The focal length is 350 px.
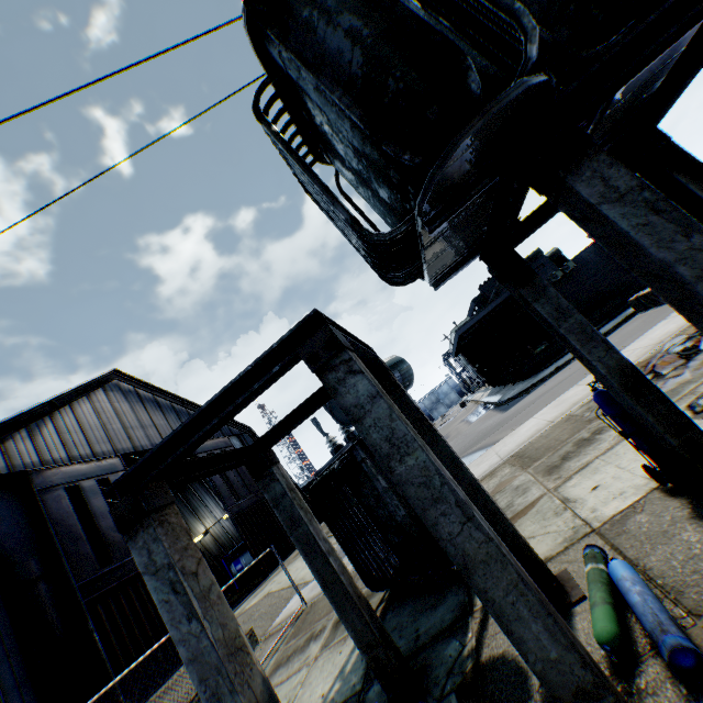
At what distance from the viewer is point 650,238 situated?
88.0 inches

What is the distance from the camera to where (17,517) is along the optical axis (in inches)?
575

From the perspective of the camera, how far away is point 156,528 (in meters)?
2.88

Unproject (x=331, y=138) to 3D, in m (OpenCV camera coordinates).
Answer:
(-0.24, -2.56, 4.23)

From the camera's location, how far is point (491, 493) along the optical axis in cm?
875

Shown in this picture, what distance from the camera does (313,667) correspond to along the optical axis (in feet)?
22.7

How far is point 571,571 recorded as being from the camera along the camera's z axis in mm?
4227

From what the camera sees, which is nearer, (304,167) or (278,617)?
(304,167)

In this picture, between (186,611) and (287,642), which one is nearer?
(186,611)

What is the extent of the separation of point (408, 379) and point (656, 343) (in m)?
8.69

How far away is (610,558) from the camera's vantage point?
3.76 meters

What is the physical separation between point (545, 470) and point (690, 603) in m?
4.98

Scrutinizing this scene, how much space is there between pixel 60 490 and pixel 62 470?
1054 millimetres

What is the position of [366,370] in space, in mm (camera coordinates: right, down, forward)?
(117, 152, 2779)

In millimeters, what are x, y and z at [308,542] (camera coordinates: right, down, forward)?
(-579, 2542, 4688)

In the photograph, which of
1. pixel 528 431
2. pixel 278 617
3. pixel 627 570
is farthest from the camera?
pixel 278 617

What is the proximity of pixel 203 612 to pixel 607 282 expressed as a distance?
31.4 metres

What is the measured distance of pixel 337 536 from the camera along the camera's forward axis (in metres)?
7.39

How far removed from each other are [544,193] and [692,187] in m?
2.92

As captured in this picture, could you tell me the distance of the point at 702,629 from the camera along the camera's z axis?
266 cm

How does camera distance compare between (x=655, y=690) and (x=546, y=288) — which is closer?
(x=655, y=690)

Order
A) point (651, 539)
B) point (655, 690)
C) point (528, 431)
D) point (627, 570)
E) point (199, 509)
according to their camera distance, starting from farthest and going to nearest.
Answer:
point (199, 509) > point (528, 431) > point (651, 539) > point (627, 570) > point (655, 690)

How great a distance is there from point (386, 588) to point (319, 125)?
7872 millimetres
